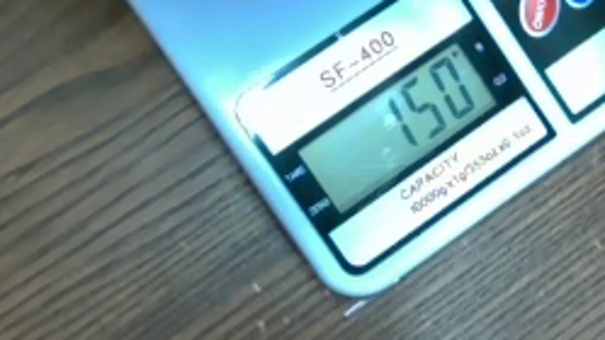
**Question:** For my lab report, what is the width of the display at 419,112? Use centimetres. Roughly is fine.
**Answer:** 2 centimetres

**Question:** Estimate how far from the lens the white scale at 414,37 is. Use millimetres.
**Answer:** 209 millimetres

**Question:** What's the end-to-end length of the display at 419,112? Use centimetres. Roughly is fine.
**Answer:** 5 centimetres

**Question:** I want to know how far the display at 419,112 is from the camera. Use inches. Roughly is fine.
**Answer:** 8 inches

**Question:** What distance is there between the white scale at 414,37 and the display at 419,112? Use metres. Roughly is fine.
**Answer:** 0.02 metres

